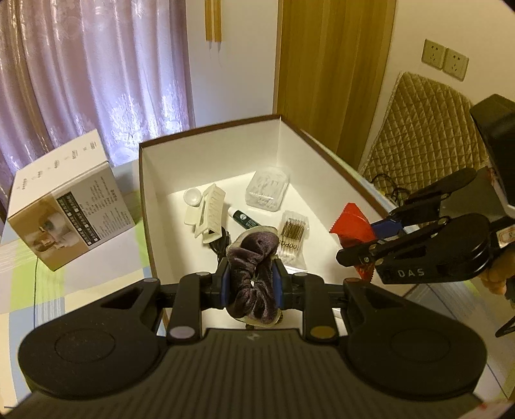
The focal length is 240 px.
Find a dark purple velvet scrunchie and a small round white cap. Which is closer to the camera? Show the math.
Dark purple velvet scrunchie: pixel (254, 267), depth ≈ 13.9 cm
Small round white cap: pixel (192, 196), depth ≈ 37.1 cm
Compare the depths: 13.9 < 37.1
Closer: dark purple velvet scrunchie
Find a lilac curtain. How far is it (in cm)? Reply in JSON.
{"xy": [80, 64], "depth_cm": 81.0}
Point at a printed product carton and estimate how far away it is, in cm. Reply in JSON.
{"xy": [70, 209], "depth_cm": 26.4}
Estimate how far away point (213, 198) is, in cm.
34.2
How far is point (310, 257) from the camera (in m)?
0.334
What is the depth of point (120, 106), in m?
1.086
